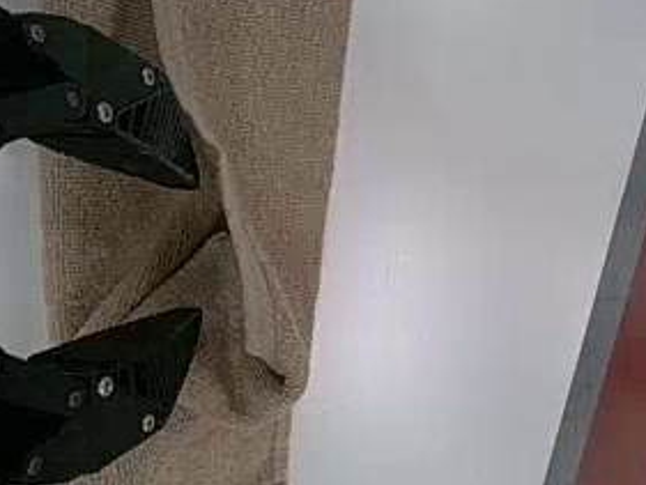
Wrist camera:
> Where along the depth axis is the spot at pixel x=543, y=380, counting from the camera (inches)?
15.9 inches
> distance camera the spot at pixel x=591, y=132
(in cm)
36.2 centimeters
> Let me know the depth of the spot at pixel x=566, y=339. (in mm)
406 millimeters
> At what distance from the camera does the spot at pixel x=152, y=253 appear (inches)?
9.2 inches
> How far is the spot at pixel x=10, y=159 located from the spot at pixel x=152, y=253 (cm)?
6.5 centimeters
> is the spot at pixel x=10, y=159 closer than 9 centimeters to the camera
No
